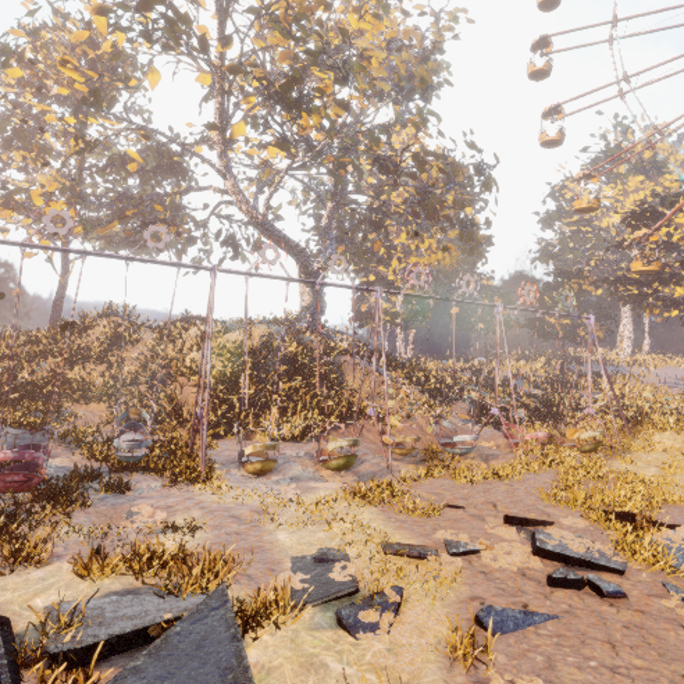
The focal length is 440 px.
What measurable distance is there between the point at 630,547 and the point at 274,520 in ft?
25.0

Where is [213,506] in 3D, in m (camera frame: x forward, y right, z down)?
(10.91, -3.03, 3.81)

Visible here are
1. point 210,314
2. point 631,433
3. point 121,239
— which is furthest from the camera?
point 121,239

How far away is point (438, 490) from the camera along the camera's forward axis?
13.3m

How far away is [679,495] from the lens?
43.9 ft

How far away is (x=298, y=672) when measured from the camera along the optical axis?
5830 millimetres

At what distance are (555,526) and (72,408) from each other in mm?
21037

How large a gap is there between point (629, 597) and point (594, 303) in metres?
46.4

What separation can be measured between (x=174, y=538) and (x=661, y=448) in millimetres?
21776

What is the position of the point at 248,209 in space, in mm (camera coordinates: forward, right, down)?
(25117, -5429, -7748)

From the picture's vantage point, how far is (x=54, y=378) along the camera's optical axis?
74.9ft

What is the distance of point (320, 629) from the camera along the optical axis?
6.66m

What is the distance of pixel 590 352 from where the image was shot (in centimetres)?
2164

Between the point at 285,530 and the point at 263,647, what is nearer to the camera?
the point at 263,647

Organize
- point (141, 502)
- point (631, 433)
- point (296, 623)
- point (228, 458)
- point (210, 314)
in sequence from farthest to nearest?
point (631, 433) → point (228, 458) → point (210, 314) → point (141, 502) → point (296, 623)

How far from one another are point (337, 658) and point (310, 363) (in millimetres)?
17084

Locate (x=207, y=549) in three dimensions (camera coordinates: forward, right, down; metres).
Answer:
(8.79, -2.52, 3.85)

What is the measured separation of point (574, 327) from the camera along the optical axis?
48382 mm

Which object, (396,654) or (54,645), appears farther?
(396,654)

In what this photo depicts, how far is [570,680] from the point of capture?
19.6ft

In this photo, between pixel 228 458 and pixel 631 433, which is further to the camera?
pixel 631 433

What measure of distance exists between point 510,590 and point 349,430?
13.4 m

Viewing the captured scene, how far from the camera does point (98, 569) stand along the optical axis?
7.70m
